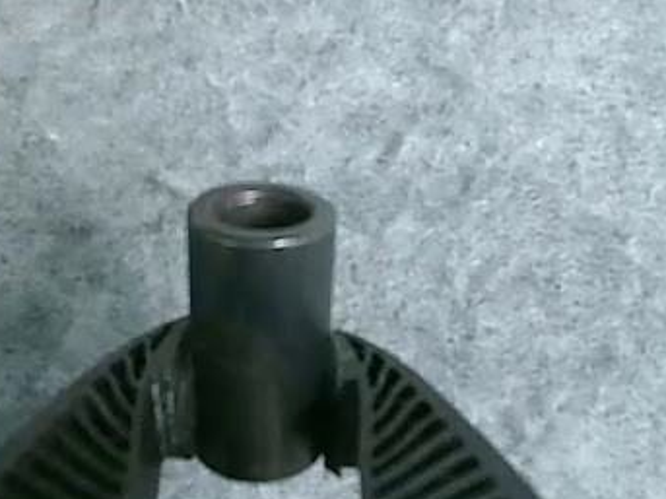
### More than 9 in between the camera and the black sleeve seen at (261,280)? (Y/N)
N

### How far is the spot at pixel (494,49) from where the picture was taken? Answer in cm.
22.0 cm

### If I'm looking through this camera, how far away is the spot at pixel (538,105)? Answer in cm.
21.5 cm

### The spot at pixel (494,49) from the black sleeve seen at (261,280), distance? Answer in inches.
5.2 in

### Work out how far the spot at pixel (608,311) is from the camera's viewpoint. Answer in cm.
19.3 cm

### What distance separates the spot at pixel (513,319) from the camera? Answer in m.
0.189 m

